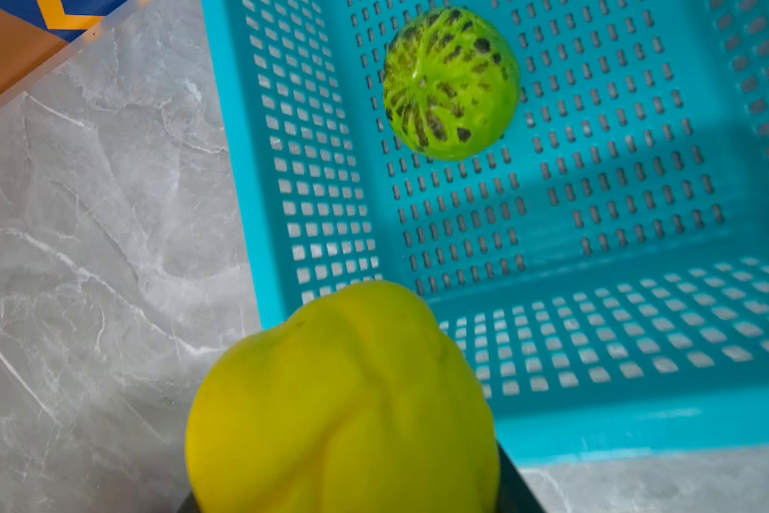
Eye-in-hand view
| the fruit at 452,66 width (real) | 0.066 metres |
